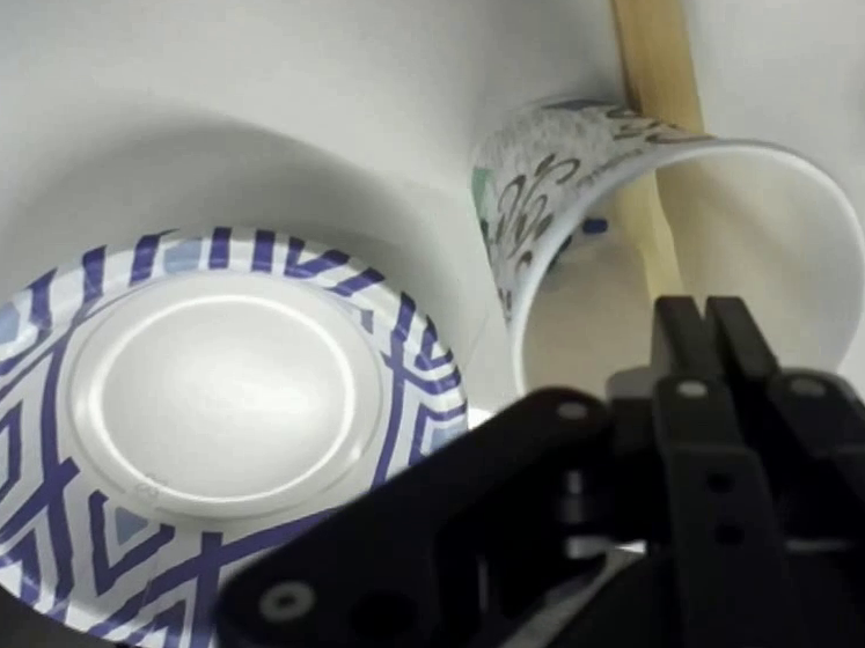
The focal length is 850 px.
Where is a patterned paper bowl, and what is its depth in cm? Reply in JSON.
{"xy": [209, 380], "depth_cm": 28.1}
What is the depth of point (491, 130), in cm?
28.7
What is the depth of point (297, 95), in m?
0.263
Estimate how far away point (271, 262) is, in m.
0.232
